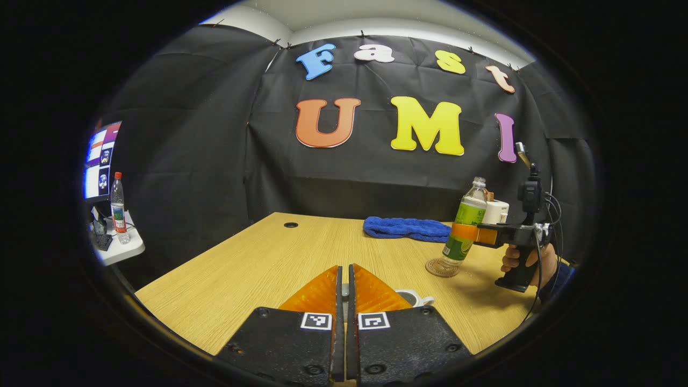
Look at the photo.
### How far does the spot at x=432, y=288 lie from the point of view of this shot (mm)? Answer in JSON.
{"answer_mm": 260}

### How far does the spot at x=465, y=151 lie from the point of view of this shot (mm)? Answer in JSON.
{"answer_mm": 579}

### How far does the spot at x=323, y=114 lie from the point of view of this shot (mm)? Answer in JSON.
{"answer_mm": 711}

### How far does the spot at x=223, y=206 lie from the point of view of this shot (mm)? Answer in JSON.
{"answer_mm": 660}

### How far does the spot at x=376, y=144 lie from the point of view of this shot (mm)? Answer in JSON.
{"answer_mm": 672}

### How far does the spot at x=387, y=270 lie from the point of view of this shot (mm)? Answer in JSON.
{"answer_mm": 342}

